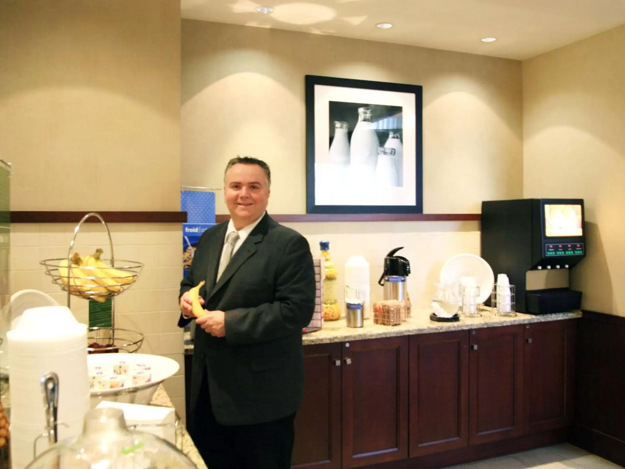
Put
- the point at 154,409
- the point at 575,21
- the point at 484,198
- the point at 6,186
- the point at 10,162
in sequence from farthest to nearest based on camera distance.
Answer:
1. the point at 484,198
2. the point at 575,21
3. the point at 10,162
4. the point at 6,186
5. the point at 154,409

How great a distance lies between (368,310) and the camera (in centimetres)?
348

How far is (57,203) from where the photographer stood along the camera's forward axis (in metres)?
2.48

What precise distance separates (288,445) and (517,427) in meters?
1.99

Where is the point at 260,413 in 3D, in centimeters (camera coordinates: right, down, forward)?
(-19, 67, 203)

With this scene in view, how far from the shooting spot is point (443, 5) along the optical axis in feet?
10.2

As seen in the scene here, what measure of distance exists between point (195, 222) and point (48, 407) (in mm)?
1924

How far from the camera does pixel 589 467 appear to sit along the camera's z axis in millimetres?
3340

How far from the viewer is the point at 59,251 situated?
245 centimetres

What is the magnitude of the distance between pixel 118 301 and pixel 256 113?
59.7 inches

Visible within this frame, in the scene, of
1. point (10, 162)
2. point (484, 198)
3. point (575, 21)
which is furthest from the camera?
point (484, 198)

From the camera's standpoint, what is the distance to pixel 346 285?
3.41m

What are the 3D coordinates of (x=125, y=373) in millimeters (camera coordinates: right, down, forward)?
(-561, 418, 1634)

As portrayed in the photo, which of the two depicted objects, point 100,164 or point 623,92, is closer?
point 100,164

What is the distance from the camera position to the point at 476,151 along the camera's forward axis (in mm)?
4042

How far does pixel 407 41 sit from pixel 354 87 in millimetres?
518

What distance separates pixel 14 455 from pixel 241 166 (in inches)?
51.6

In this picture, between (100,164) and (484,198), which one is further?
(484,198)

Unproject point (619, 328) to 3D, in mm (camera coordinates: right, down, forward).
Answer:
(1936, 591, 3376)

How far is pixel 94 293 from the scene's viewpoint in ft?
5.32

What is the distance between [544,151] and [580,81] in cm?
54

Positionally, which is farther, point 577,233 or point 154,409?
point 577,233

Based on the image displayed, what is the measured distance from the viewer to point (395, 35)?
3.63 meters
